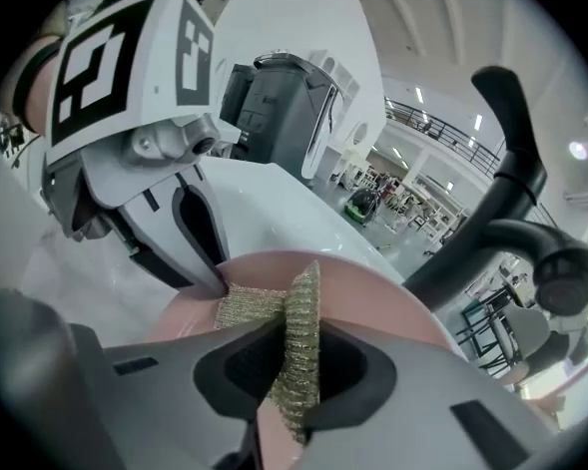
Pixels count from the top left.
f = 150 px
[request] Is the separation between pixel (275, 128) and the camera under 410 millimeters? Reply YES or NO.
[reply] NO.
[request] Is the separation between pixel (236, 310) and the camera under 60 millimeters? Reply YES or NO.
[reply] NO.
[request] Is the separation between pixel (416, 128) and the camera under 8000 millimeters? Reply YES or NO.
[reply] YES.
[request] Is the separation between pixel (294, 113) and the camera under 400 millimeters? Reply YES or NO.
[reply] NO.
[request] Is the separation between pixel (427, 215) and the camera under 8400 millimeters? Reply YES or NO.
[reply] YES.
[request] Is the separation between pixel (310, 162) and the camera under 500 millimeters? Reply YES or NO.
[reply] NO.
